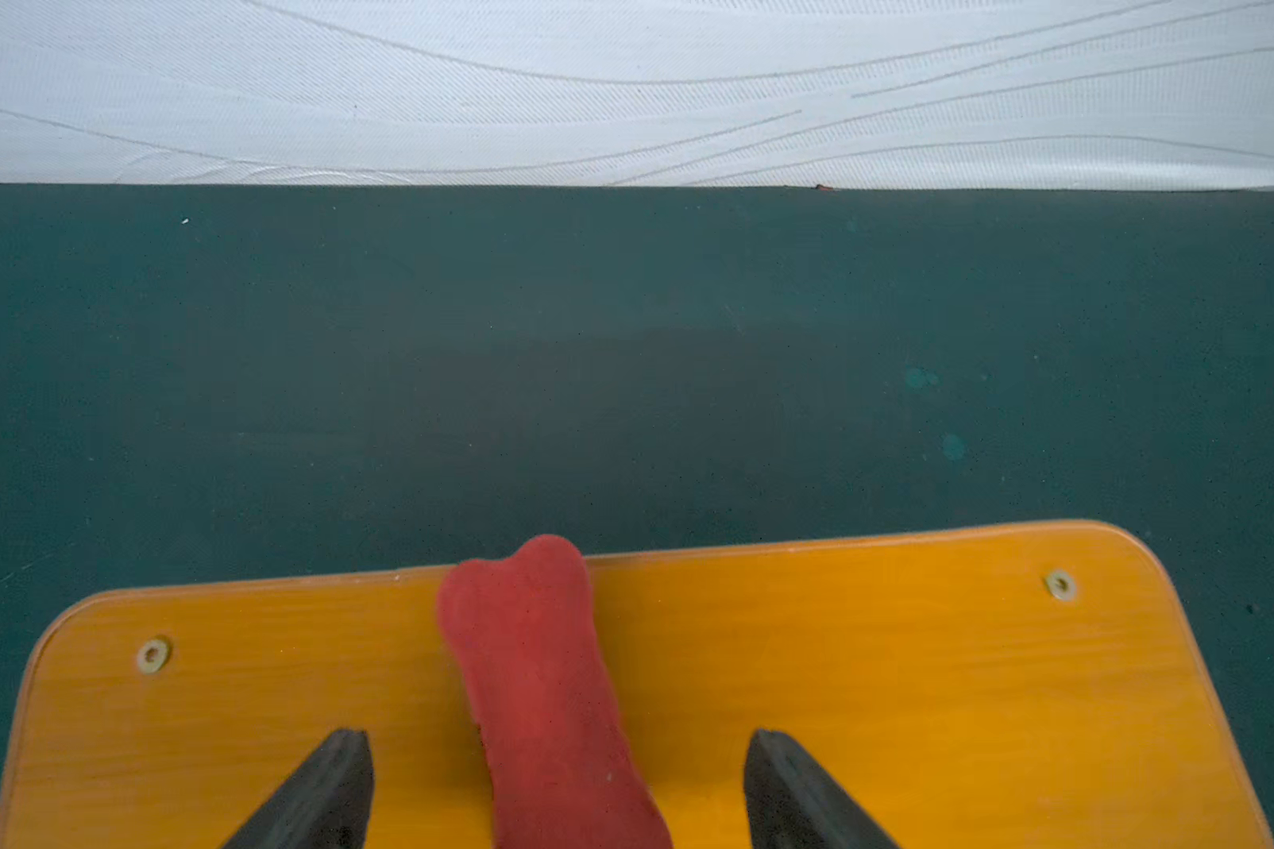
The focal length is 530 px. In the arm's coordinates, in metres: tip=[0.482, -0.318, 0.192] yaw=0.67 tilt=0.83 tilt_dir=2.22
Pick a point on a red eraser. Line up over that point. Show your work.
Red eraser: pixel (580, 831)
Going straight down, the gripper lands at: (557, 751)
Offset right in the image: about 0.004 m
Offset up in the image: about -0.013 m
Image right, in the arm's axes = (cos(yaw), sin(yaw)) = (cos(0.67), sin(0.67)) = (0.784, 0.621)
Image up, in the arm's axes = (-sin(yaw), cos(yaw)) = (-0.621, 0.784)
Move = offset right * image right + offset up * image up = 0.004 * (0.784, 0.621) + (-0.013) * (-0.621, 0.784) = (0.011, -0.008) m
New position = tip + move = (0.482, -0.318) + (0.011, -0.008) = (0.493, -0.326) m
Distance to move = sqrt(0.011^2 + (-0.008)^2) = 0.014 m
Lined up already (within 0.02 m)? 0.014 < 0.02, so yes
